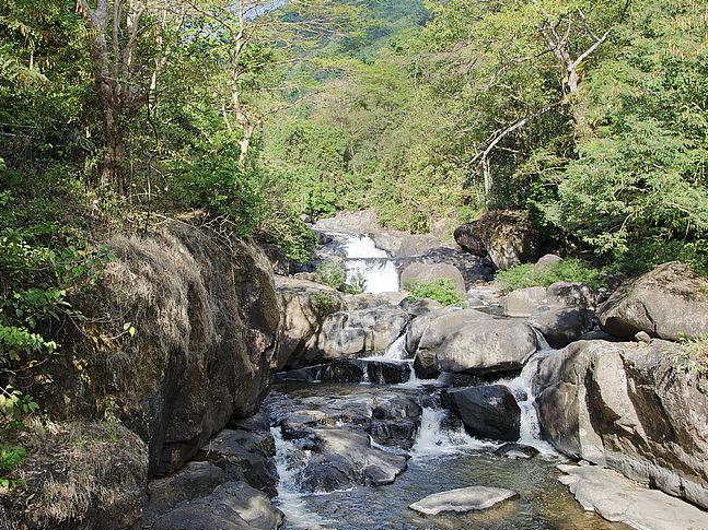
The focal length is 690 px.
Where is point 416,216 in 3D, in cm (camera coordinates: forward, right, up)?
(3262, 298, 228)

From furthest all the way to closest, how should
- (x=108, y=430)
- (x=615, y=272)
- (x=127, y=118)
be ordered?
(x=615, y=272) > (x=127, y=118) > (x=108, y=430)

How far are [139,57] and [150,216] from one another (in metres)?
2.68

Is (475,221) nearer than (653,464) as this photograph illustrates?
No

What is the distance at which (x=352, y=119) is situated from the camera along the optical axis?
40.7 meters

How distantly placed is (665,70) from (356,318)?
954cm

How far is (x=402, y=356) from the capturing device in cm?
1740

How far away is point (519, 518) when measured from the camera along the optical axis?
9.35 metres

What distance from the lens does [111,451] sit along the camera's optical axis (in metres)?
6.64

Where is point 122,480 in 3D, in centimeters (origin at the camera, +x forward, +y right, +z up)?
(662, -223, -208)

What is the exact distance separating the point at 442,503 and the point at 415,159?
62.0ft

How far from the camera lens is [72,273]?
227 inches

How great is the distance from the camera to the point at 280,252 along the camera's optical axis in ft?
63.7

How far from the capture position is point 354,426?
12.4 meters

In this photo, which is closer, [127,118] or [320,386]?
[127,118]

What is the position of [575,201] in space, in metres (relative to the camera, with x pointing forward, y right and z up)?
(16.65, 5.42, 1.55)

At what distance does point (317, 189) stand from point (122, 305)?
30.7 m

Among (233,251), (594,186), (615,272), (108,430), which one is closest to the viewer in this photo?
(108,430)

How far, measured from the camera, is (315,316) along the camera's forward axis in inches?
643

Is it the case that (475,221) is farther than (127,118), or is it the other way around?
(475,221)

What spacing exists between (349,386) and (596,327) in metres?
6.57

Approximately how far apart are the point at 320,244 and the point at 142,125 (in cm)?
1902

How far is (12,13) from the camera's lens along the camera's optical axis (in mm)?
8652
